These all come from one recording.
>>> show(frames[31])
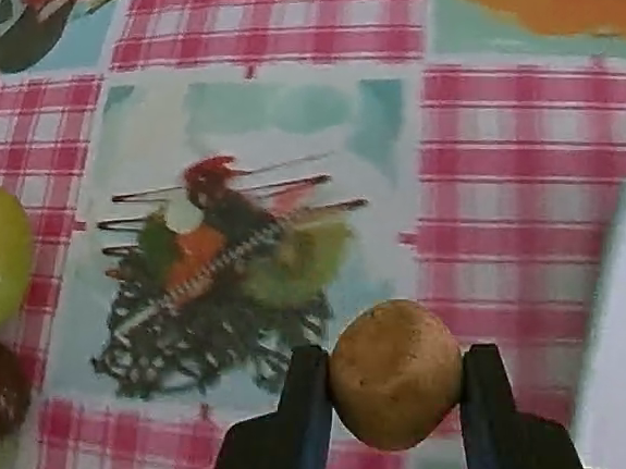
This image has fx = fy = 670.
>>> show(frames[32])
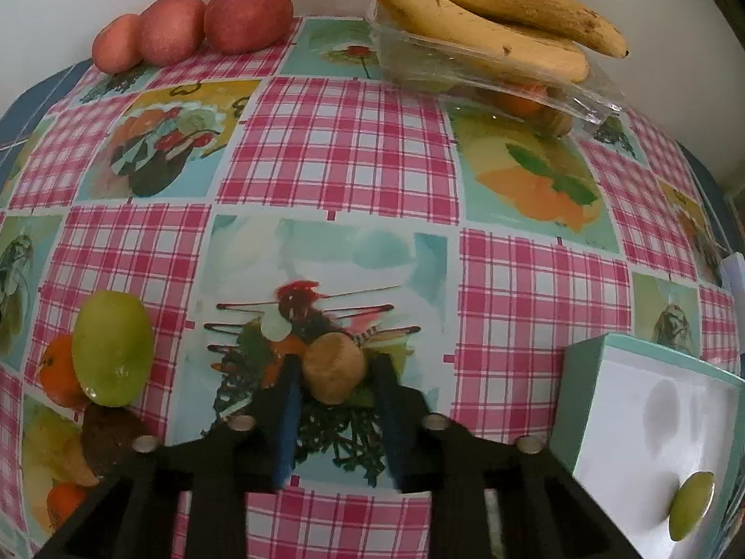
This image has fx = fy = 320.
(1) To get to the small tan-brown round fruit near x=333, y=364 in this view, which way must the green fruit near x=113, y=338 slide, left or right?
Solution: right
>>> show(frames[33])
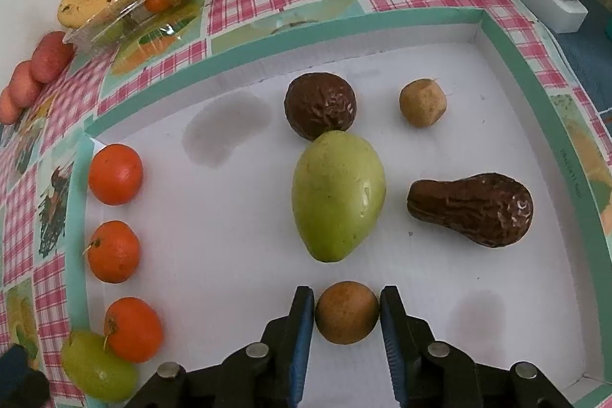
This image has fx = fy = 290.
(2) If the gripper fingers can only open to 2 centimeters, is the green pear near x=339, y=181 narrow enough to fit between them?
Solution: no
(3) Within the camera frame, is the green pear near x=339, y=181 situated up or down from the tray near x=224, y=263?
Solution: up
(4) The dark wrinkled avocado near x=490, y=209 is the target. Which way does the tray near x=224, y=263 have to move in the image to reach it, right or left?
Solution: right
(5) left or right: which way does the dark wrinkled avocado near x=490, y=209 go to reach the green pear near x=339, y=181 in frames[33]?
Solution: left
